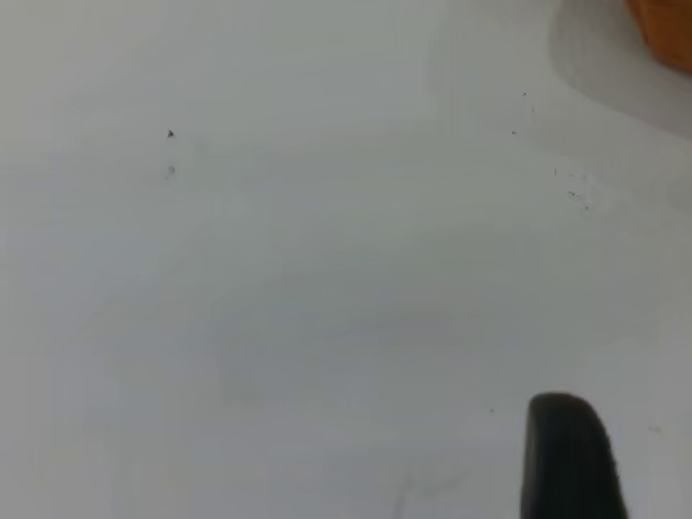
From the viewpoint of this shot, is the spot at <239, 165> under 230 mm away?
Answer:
no
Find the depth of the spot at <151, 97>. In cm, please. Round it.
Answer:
approximately 52 cm
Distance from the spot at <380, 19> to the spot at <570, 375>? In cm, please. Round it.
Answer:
approximately 21 cm
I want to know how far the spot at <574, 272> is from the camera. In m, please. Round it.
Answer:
approximately 0.46 m
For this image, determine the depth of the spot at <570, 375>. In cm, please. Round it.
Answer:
approximately 44 cm
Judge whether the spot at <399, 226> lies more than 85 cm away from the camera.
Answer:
no
